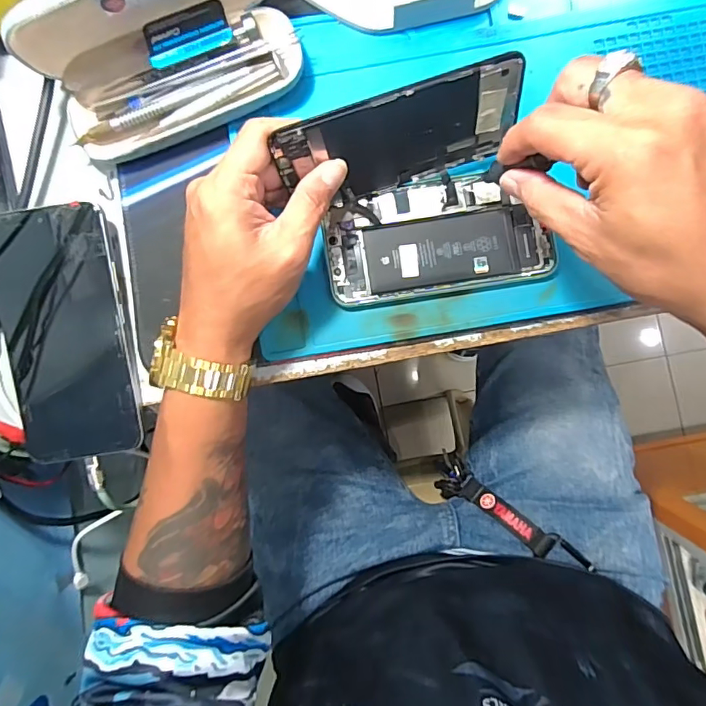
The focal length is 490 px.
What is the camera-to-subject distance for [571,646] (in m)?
0.341

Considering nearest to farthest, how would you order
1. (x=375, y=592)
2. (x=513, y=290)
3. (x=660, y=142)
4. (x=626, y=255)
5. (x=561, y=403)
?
(x=660, y=142)
(x=626, y=255)
(x=513, y=290)
(x=375, y=592)
(x=561, y=403)

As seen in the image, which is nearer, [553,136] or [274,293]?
[553,136]

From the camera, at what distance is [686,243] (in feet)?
0.599

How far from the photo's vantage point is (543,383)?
1.566ft

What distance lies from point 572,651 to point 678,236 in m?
0.288

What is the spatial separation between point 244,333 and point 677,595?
0.734 metres

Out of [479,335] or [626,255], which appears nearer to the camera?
[626,255]

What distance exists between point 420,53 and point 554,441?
358 mm

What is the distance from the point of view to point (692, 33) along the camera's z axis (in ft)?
1.020

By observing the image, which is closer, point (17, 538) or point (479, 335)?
point (479, 335)

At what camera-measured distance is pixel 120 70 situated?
0.328 m

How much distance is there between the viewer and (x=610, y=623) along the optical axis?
36.2 cm

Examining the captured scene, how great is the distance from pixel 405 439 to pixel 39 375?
77.4cm

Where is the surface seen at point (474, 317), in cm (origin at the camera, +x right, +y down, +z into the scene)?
(8.2, -2.4, 32.5)

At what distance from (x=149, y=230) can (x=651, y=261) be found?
12.36 inches

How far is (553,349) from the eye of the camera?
18.78 inches

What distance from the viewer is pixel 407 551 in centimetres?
46.9

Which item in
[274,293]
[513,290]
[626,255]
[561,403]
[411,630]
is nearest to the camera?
[626,255]

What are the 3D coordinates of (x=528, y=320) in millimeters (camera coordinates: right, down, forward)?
(119, -23, 328)

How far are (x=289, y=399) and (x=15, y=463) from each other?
0.828ft

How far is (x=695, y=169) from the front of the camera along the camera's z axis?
0.572 feet

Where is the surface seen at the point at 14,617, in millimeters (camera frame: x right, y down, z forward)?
(-252, 196, 390)
